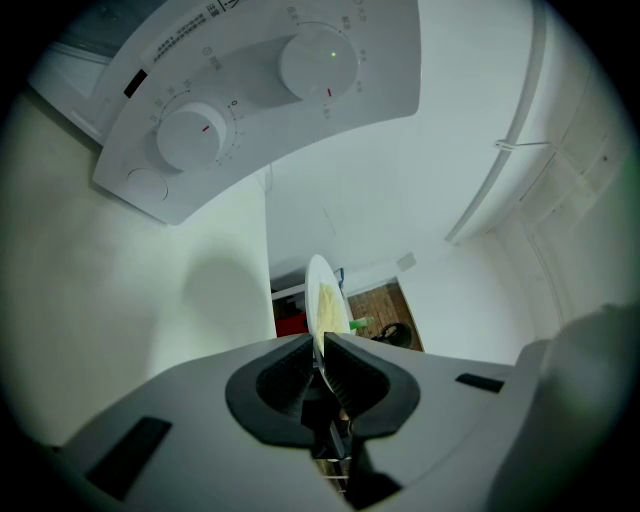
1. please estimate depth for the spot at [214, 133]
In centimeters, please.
6.6 centimeters.
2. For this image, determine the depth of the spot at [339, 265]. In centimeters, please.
142.5 centimeters.
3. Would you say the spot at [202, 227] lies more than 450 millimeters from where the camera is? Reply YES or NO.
NO.
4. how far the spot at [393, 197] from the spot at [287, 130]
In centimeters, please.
86.7 centimeters.
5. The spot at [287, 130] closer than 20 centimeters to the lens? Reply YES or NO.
YES.
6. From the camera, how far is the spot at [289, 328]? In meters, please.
1.351 meters.
